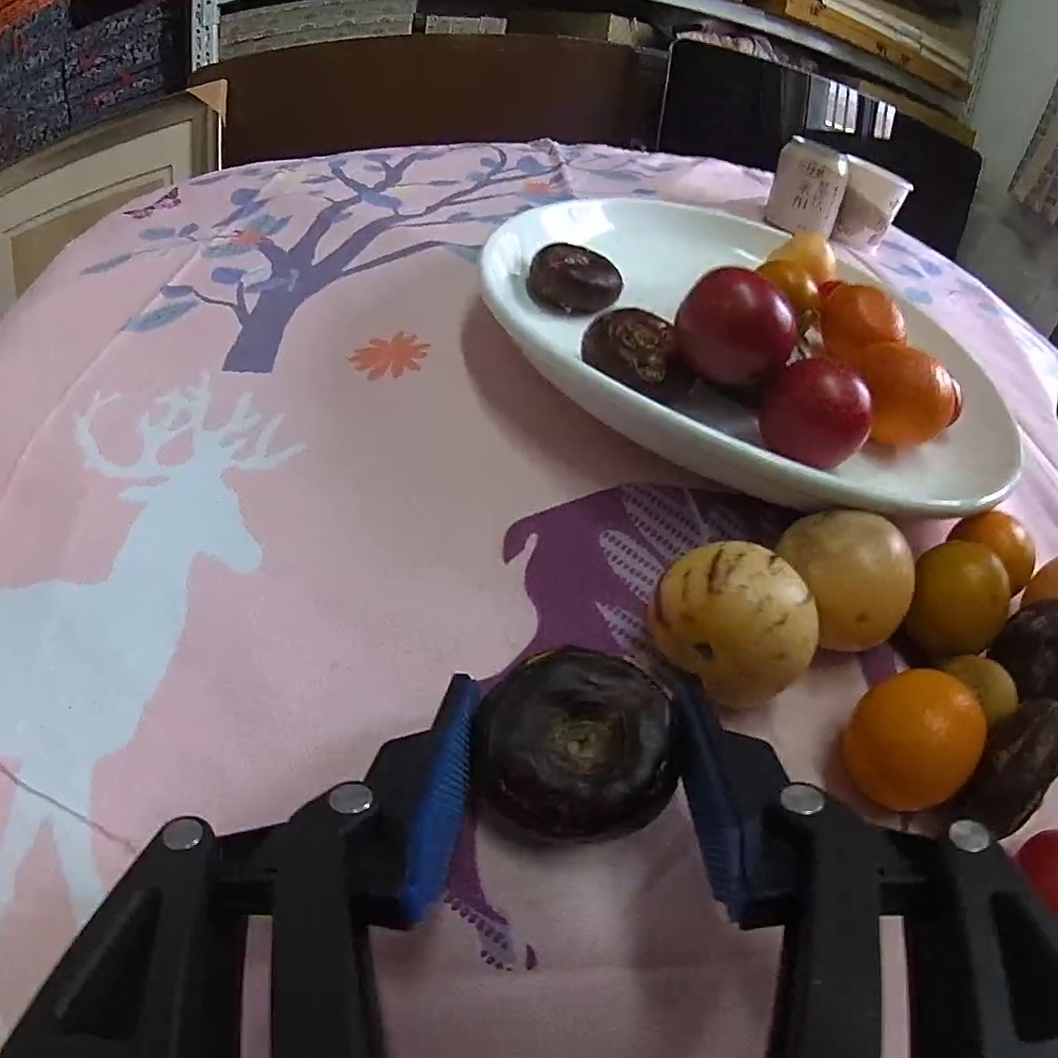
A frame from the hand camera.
Prompt: Which would survive longer if the image were gradually cropped from the right: the dark fruit @ (x=574, y=758) or the paper cup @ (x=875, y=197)?
(a) the paper cup
(b) the dark fruit
Response: (b) the dark fruit

Prompt: From which side should air be blown at the paper cup to move it toward the photo's middle, left or right?
(a) left
(b) right
Response: (b) right

Prompt: Rebuilding this photo as paper cutout layers, should the dark fruit @ (x=574, y=758) be placed behind the paper cup?
(a) yes
(b) no
Response: (b) no

Prompt: Suppose a cable pulls the dark fruit @ (x=574, y=758) and the paper cup toward the lens at the same speed. Does the paper cup arrive first?
(a) no
(b) yes
Response: (a) no

